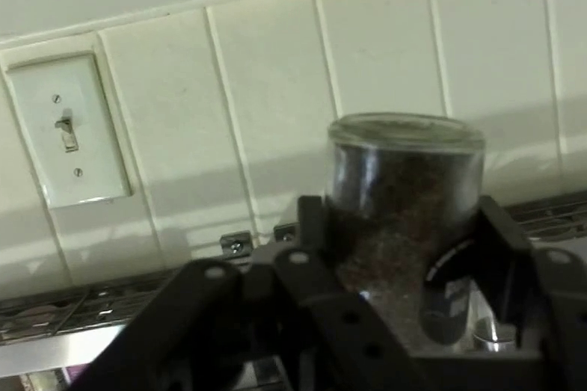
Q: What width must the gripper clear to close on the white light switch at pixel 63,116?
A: 7.1 centimetres.
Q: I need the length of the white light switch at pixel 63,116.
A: 11.3 centimetres.
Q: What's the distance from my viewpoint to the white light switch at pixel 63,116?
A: 42.9 centimetres.
